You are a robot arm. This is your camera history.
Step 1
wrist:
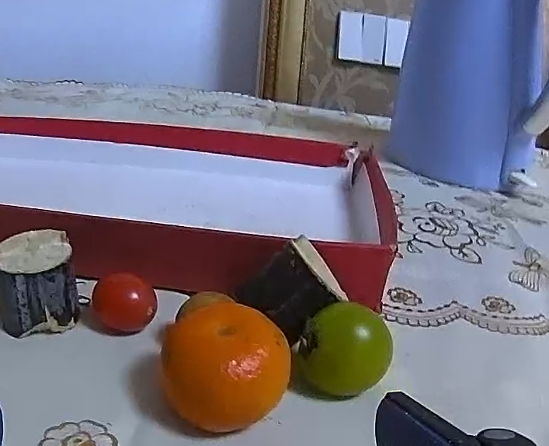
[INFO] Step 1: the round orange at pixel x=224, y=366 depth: 17.3 cm
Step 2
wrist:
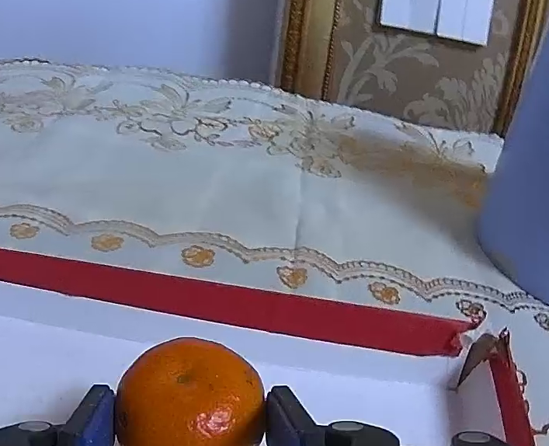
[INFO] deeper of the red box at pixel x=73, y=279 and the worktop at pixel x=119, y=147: the worktop
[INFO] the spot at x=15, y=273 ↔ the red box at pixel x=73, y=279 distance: 2.8 cm
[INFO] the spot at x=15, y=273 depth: 24.0 cm
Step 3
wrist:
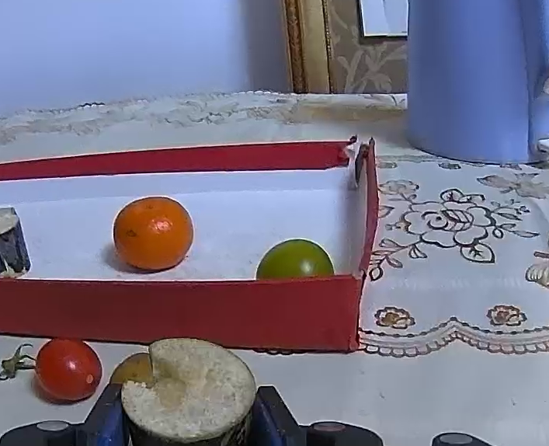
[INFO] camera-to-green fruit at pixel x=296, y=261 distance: 25.0 cm
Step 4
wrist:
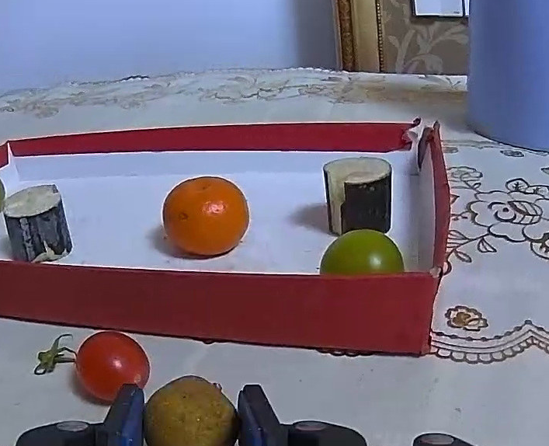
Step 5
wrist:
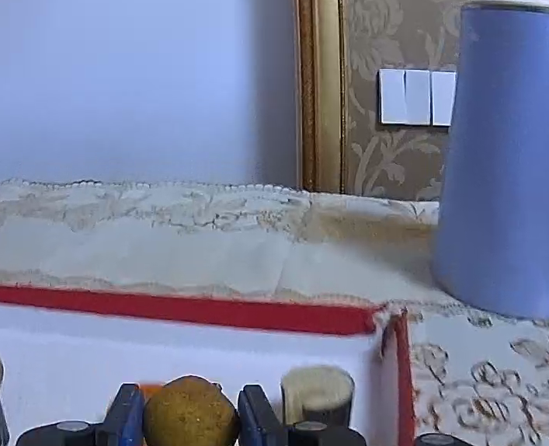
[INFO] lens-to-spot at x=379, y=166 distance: 96.5 cm
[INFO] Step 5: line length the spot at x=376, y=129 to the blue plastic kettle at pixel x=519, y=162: 57.3 cm
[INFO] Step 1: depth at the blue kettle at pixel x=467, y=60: 48.2 cm
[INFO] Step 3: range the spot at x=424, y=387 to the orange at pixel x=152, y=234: 16.2 cm
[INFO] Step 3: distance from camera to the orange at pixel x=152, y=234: 30.1 cm
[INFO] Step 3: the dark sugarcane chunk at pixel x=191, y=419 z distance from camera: 11.9 cm
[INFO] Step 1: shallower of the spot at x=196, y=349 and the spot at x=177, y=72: the spot at x=196, y=349
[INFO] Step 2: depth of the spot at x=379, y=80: 84.0 cm
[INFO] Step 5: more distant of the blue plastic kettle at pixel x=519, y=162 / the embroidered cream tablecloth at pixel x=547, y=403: the blue plastic kettle
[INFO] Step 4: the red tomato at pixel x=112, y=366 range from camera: 19.2 cm
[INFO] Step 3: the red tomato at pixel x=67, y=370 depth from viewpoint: 20.7 cm
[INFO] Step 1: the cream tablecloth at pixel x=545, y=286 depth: 32.4 cm
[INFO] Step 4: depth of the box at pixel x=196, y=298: 21.7 cm
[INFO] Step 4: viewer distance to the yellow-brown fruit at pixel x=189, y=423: 12.0 cm
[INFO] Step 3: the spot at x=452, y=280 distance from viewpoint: 28.3 cm
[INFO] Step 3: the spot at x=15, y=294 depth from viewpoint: 24.2 cm
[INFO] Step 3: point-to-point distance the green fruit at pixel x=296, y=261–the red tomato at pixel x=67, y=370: 10.6 cm
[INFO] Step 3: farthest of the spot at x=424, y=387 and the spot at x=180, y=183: the spot at x=180, y=183
